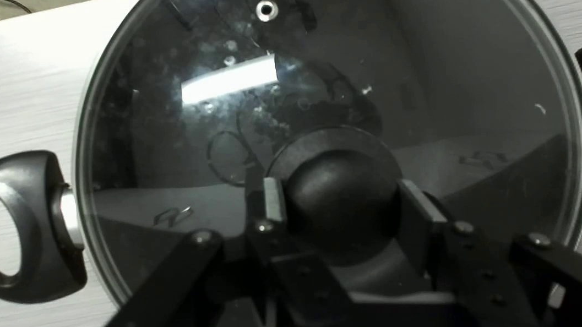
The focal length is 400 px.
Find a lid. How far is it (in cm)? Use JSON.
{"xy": [399, 53], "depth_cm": 19.5}
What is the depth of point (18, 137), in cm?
30.5
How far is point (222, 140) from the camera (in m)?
0.201
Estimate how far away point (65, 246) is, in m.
0.222
